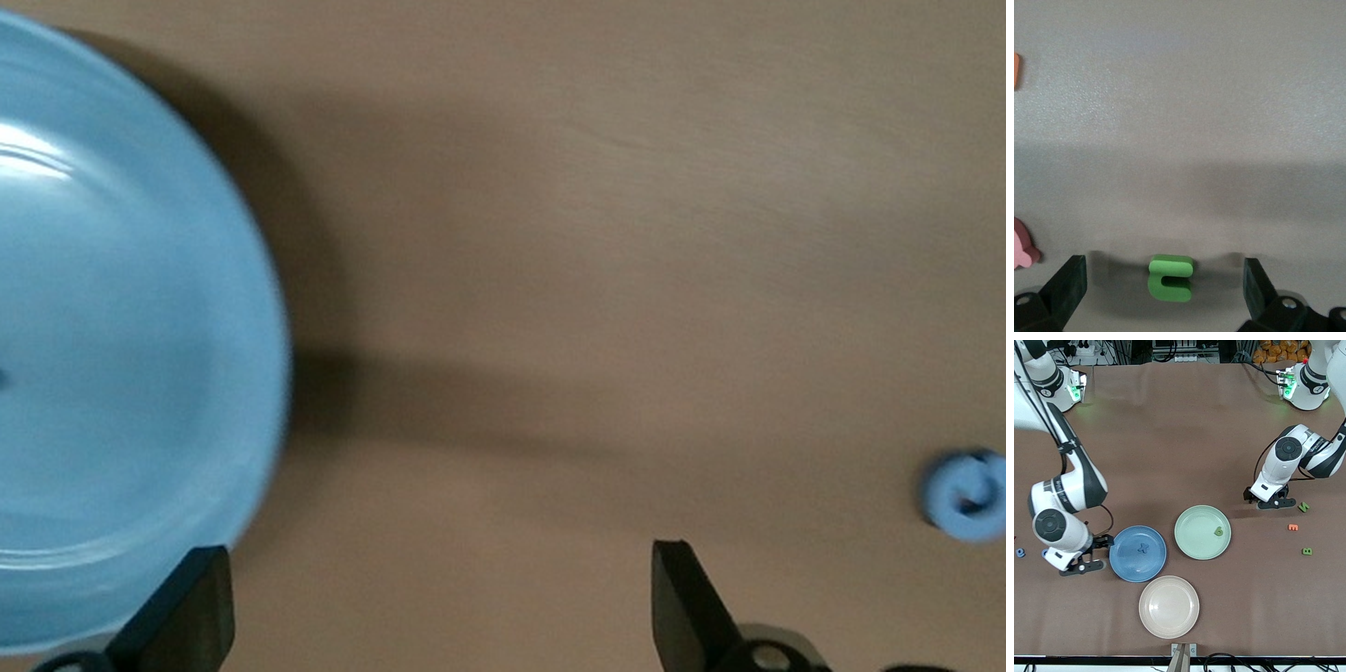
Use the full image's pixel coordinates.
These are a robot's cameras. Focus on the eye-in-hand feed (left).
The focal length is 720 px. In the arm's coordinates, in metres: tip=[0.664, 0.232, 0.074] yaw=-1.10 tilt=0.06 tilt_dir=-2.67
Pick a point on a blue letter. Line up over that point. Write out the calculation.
Blue letter: at (975, 497)
Spot straight below the gripper: (455, 429)
Offset right in the picture ~ 0.179 m
Offset up in the picture ~ -0.026 m
Picture right, in the arm's axes = (cos(yaw), sin(yaw)) = (cos(-1.10), sin(-1.10)) = (0.454, -0.891)
Picture up, in the arm's axes = (-sin(yaw), cos(yaw)) = (0.891, 0.454)
Move = offset right * picture right + offset up * picture up = 0.179 * (0.454, -0.891) + (-0.026) * (0.891, 0.454) = (0.058, -0.171) m
New position = tip + move = (0.664, 0.232) + (0.058, -0.171) = (0.722, 0.061) m
Length of the move = sqrt(0.058**2 + (-0.171)**2) = 0.181 m
Lined up to begin with (within 0.02 m)? 0.181 >= 0.02, so no
